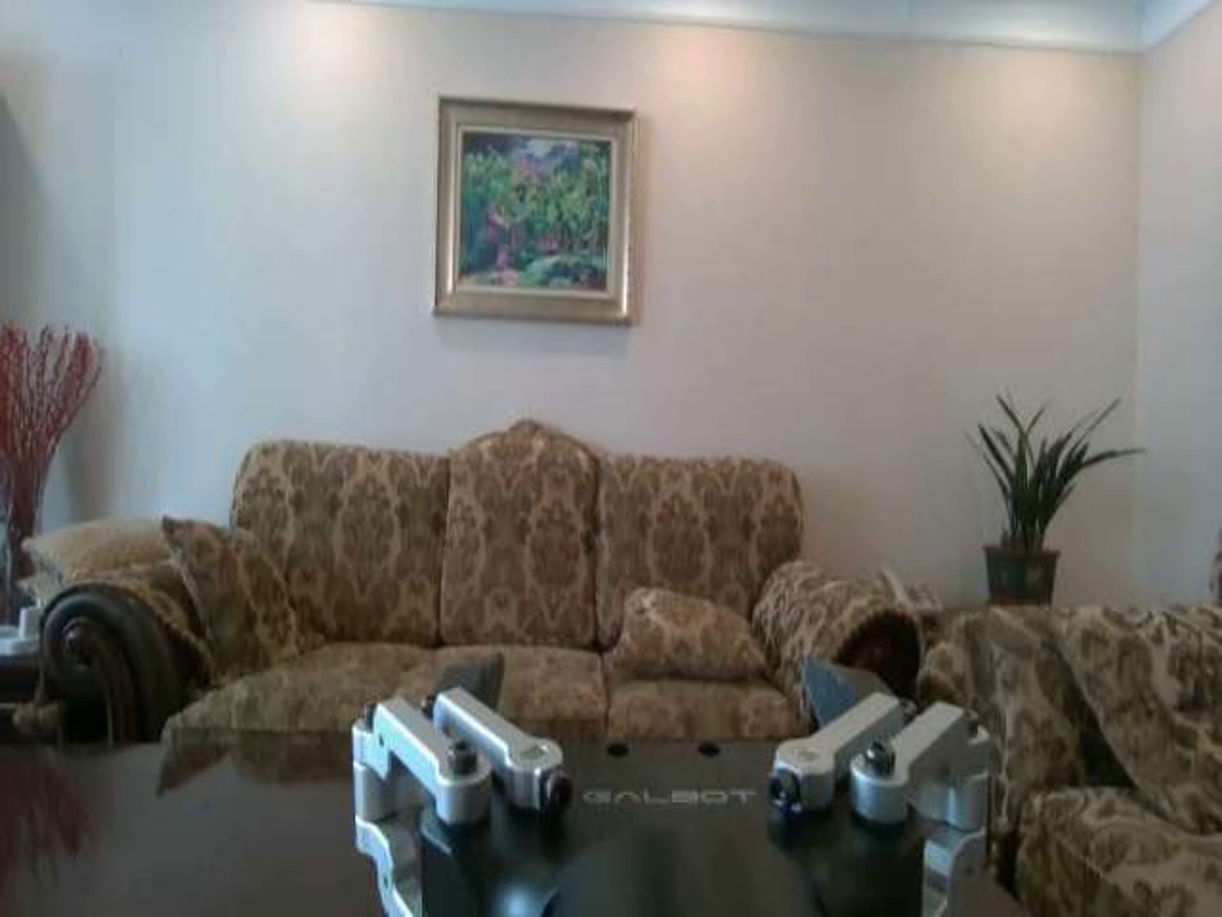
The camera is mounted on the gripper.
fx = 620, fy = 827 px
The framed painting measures 77 centimetres across.
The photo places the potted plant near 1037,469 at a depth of 235 centimetres.
